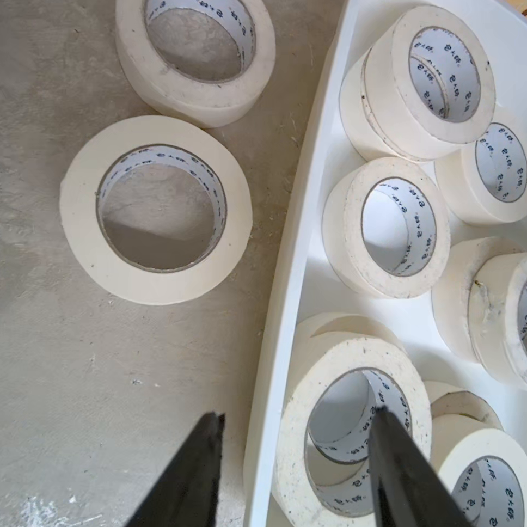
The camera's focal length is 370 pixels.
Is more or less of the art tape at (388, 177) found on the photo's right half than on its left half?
More.
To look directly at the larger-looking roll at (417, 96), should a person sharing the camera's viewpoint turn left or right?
Right.
